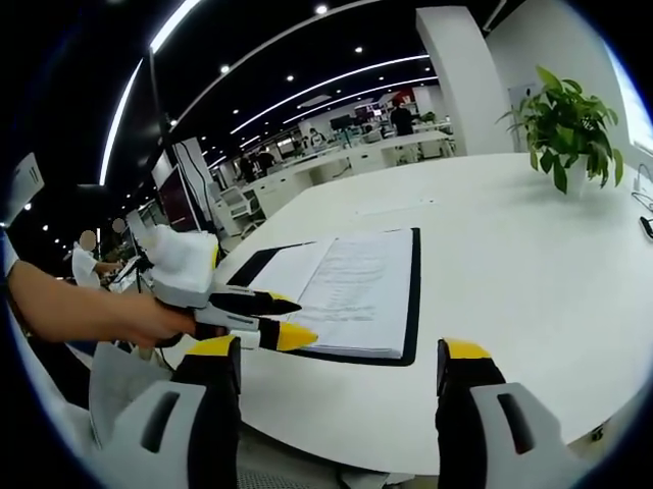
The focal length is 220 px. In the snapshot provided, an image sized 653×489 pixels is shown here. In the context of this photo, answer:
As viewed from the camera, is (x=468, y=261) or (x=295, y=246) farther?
(x=295, y=246)

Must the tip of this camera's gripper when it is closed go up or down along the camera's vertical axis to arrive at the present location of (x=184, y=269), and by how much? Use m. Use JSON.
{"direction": "up", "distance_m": 0.044}

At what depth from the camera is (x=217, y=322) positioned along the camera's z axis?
187 millimetres

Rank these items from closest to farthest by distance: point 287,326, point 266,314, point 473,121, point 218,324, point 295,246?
point 218,324 < point 287,326 < point 266,314 < point 295,246 < point 473,121

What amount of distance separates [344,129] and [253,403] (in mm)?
5855

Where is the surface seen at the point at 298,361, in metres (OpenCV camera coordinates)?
(-0.049, 0.151, 0.263)

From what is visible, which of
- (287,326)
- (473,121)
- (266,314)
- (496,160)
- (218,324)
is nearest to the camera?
(218,324)

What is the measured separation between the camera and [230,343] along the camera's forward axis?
0.124 metres

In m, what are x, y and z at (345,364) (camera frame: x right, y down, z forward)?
(0.013, 0.140, 0.238)

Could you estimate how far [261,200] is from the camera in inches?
116.19

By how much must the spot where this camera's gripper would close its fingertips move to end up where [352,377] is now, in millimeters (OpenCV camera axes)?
(17, 86, 93)

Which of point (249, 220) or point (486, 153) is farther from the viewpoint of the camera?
point (249, 220)

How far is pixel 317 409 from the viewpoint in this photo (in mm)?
193

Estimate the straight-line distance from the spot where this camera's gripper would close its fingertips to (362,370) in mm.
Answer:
128

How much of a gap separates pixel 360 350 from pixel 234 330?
0.146 metres

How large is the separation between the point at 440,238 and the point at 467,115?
2.552 metres

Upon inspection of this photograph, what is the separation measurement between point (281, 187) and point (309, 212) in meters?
2.168

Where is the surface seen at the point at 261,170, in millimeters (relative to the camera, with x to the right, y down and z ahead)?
(-1733, -1893, 4672)

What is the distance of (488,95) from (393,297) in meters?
2.921

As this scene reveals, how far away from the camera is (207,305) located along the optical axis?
0.620 feet

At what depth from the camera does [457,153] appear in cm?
246.5

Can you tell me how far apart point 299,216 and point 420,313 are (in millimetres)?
657

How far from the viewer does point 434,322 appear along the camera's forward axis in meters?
0.243

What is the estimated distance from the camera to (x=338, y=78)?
12.778 feet

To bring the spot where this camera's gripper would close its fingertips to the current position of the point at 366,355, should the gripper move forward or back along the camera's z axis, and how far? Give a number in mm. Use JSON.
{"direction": "forward", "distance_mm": 110}

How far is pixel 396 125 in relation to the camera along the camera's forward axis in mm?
3775

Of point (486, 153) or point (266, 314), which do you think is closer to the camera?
point (266, 314)
